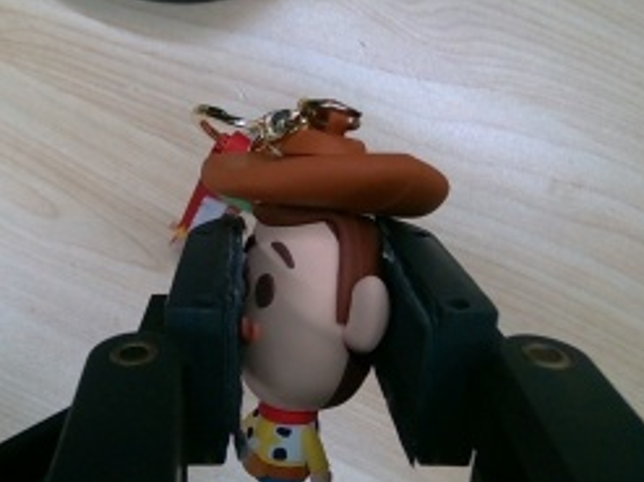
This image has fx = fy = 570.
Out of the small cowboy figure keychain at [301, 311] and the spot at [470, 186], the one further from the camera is the spot at [470, 186].
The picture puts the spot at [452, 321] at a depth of 3 inches.
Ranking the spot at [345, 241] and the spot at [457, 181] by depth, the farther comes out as the spot at [457, 181].
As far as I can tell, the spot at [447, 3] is 10 inches from the camera.
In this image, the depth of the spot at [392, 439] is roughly 10 inches.
